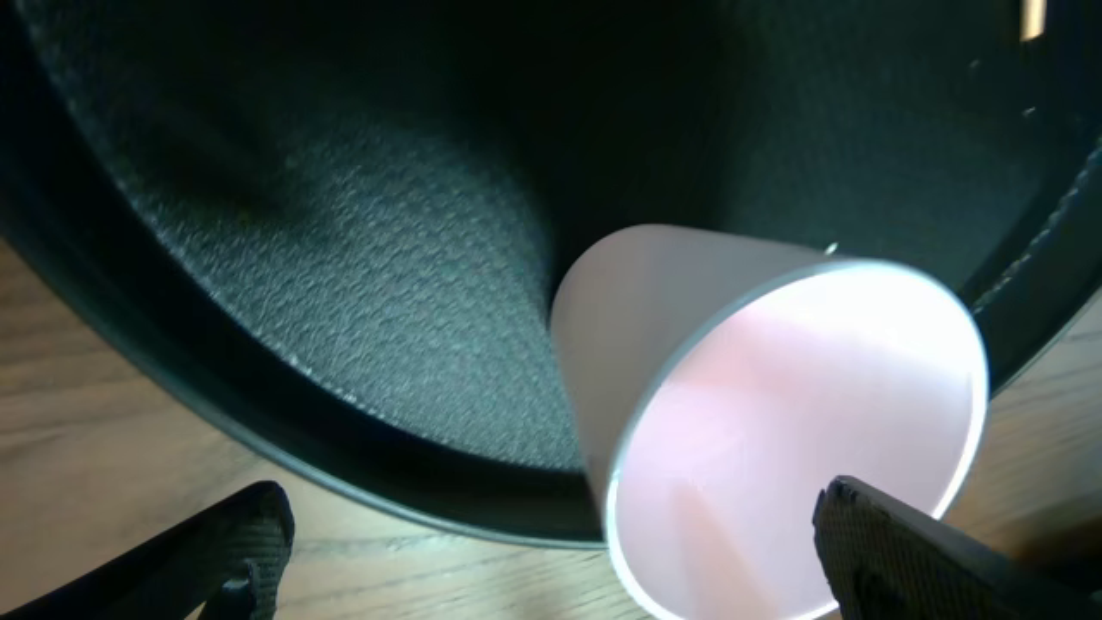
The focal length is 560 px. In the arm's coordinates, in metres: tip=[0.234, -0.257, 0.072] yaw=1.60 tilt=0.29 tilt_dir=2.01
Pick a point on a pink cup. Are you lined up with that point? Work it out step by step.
Pink cup: at (775, 362)
Going straight down, the gripper lands at: (482, 339)
Offset right in the picture ~ 0.072 m
Offset up in the picture ~ 0.001 m
Picture right, in the arm's axes = (cos(yaw), sin(yaw)) = (cos(1.60), sin(1.60)) = (-0.029, 1.000)
Picture up, in the arm's axes = (-sin(yaw), cos(yaw)) = (-1.000, -0.029)
Move = offset right * picture right + offset up * picture up = 0.072 * (-0.029, 1.000) + 0.001 * (-1.000, -0.029) = (-0.003, 0.072) m
Goal = tip + move = (0.234, -0.257) + (-0.003, 0.072) = (0.231, -0.185) m
Distance to move = sqrt((-0.003)**2 + 0.072**2) = 0.072 m
Lined up (within 0.02 m)? 0.072 >= 0.02, so no
